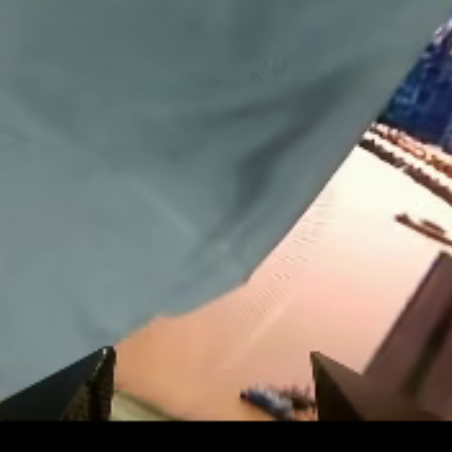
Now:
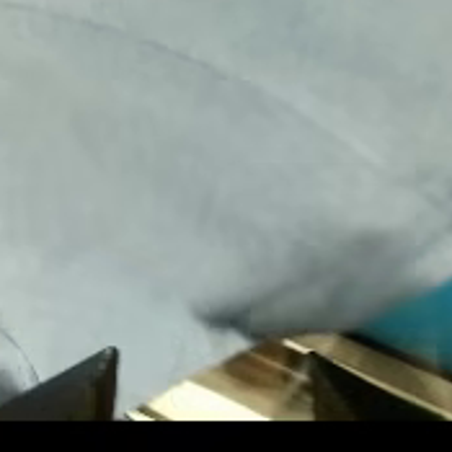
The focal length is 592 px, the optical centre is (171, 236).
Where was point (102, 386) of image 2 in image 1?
on the gripper
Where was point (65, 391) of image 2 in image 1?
on the gripper
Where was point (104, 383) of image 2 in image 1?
on the gripper
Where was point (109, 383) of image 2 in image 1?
on the gripper
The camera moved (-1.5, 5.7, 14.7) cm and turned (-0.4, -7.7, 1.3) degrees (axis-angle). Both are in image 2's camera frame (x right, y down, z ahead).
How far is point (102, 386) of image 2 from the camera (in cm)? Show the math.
In image 1: it moves with the camera, so can't triangulate
Depth by eye ≈ 17.4 cm
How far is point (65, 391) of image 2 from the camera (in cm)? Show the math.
In image 1: it moves with the camera, so can't triangulate
Depth by eye ≈ 15.2 cm
